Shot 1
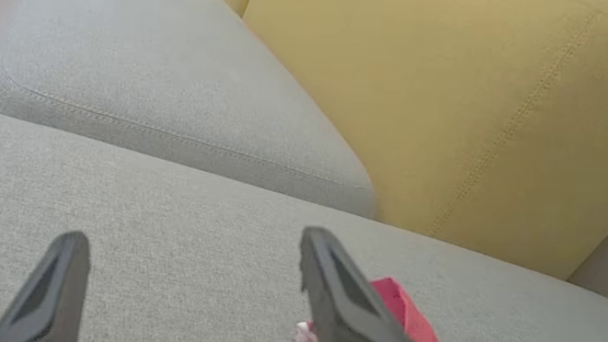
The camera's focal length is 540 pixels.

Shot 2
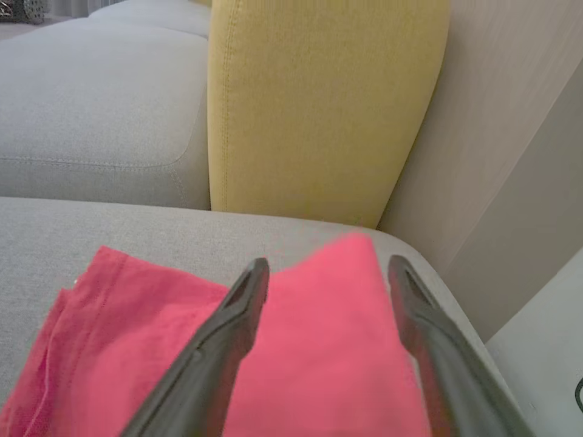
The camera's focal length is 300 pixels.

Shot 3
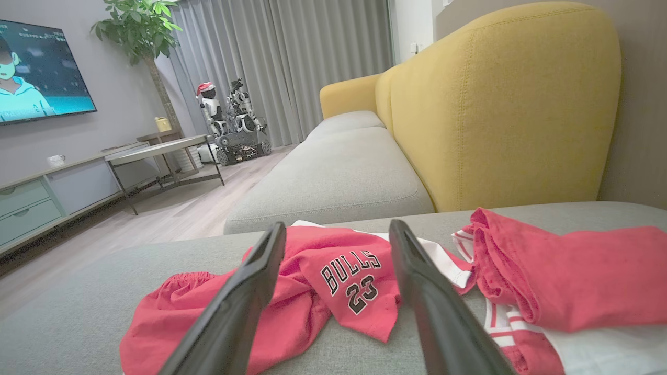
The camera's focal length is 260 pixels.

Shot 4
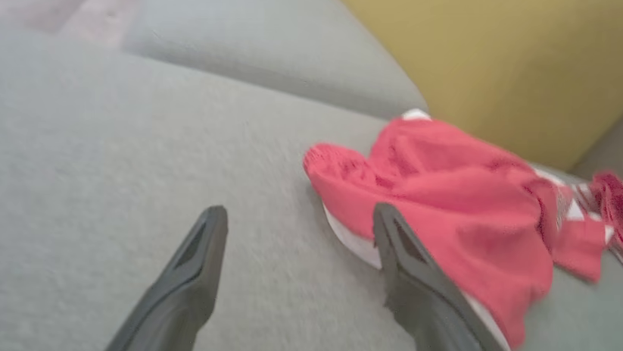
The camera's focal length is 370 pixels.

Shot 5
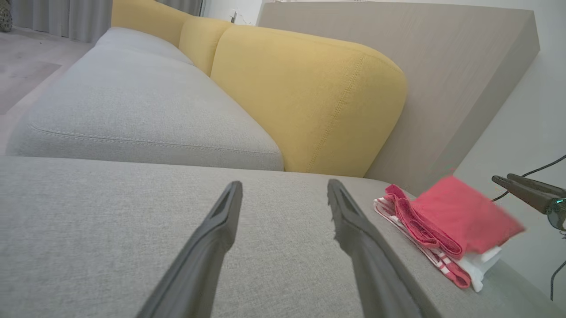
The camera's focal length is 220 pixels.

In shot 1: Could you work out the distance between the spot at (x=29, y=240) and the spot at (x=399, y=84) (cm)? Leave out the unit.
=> 71.4
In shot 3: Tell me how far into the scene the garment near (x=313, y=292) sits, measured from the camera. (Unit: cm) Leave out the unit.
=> 24.9
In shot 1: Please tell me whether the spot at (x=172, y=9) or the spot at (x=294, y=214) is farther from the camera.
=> spot at (x=172, y=9)
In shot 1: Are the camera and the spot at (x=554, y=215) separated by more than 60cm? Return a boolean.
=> true
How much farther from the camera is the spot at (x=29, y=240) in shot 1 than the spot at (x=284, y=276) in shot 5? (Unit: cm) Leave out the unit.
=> 8.1
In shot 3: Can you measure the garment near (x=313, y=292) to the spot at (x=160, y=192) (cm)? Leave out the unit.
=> 288.3
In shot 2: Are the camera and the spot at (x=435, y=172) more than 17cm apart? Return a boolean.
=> true
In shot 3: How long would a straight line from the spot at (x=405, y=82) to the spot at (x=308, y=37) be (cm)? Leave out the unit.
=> 297.6
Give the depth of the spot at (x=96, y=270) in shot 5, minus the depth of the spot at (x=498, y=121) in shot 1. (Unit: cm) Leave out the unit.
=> -59.4
